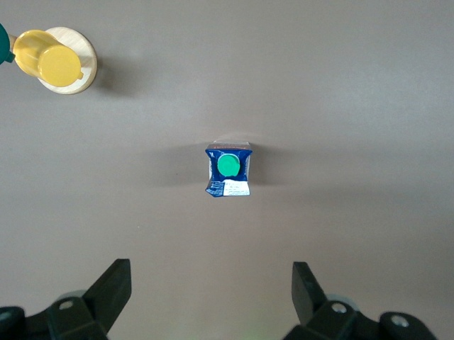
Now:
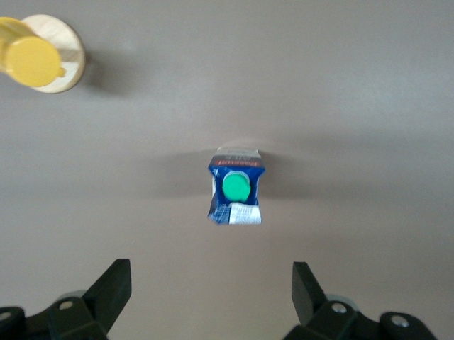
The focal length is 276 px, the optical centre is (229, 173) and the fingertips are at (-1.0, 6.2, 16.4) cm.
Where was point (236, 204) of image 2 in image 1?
[229, 181]
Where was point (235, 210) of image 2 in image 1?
[228, 185]
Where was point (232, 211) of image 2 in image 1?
[225, 186]
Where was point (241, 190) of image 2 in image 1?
[232, 167]
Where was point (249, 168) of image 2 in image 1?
[239, 150]
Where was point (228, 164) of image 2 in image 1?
[221, 148]
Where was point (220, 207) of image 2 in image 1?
[216, 183]
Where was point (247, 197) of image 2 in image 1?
[237, 173]
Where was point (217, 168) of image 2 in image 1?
[212, 151]
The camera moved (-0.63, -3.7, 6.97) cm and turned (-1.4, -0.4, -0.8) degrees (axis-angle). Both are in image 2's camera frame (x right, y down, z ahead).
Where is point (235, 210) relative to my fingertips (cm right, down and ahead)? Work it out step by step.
In image 1: (228, 185)
Lens distortion: small
Corrected for the turn = (228, 185) rotated by (1.4, 0.4, 0.8) degrees = (230, 178)
Shift in y = 178 − 210 = -32 px
Pixels from centre = 178 − 173 = 5 px
Depth = (focal length × move down − pixels from centre × move ahead) / shift = (276 × (-3.7) − 5 × 6.97) / (-32) = (-1021.2 − 34.85) / (-32) = -1056.05 / (-32) = 33.0 cm
Right of the camera = (x − centre x) × depth / focal length = (235 − 229) × 33.0 / 276 = 0.7 cm
Down from the camera = (y − centre y) × depth / focal length = (210 − 173) × 33.0 / 276 = 4.4 cm
Offset = (right, down, depth) − fingertips = (0.7, 4.4, 33.0) − (-1.0, 6.2, 16.4) = (1.7, -1.8, 16.6) cm
Would closing now pinch that exact spot? no
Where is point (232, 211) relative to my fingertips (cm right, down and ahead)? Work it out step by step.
In image 1: (225, 186)
Lens distortion: small
Corrected for the turn = (225, 186) rotated by (1.4, 0.4, 0.8) degrees = (227, 179)
Shift in y = 179 − 211 = -32 px
Pixels from centre = 179 − 173 = 6 px
Depth = (focal length × move down − pixels from centre × move ahead) / shift = (276 × (-3.7) − 6 × 6.97) / (-32) = (-1021.2 − 41.82) / (-32) = -1063.02 / (-32) = 33.2 cm
Right of the camera = (x − centre x) × depth / focal length = (232 − 229) × 33.2 / 276 = 0.4 cm
Down from the camera = (y − centre y) × depth / focal length = (211 − 173) × 33.2 / 276 = 4.6 cm
Offset = (right, down, depth) − fingertips = (0.4, 4.6, 33.2) − (-1.0, 6.2, 16.4) = (1.4, -1.6, 16.8) cm
Would closing now pinch that exact spot? no
